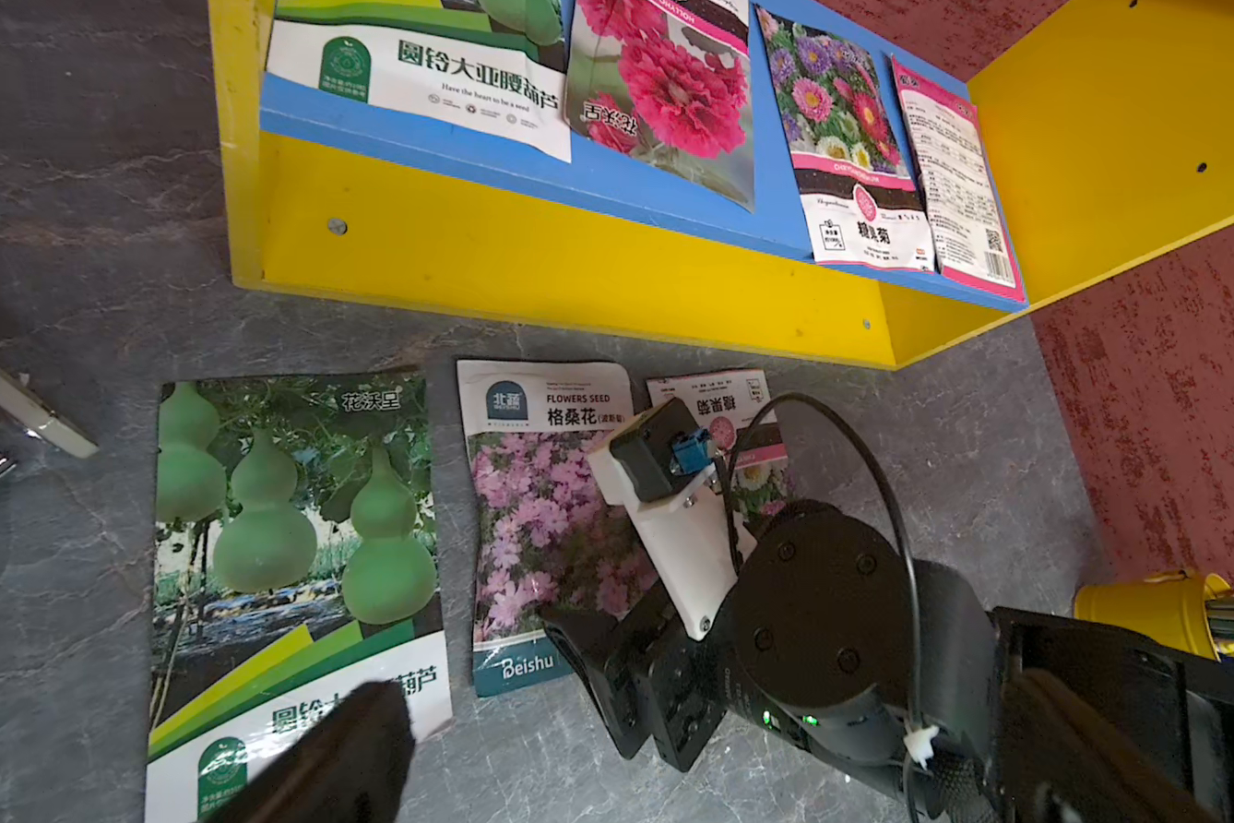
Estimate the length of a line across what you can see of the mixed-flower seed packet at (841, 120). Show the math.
True span ≈ 16.7 cm
Opposite edges: (821, 32), (877, 267)
Span in the image = √((877 − 821)² + (267 − 32)²) = 242 px
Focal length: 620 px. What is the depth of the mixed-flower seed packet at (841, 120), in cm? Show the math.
Distance = focal length × true span ÷ span in the image = 620 × 16.7 ÷ 242 = 42.8 cm
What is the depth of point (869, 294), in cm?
59.1
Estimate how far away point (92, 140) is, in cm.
30.5
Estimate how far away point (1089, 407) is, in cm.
78.0
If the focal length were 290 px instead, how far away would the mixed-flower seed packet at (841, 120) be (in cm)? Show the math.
Distance = focal length × true span ÷ span in the image = 290 × 16.7 ÷ 242 = 20.0 cm
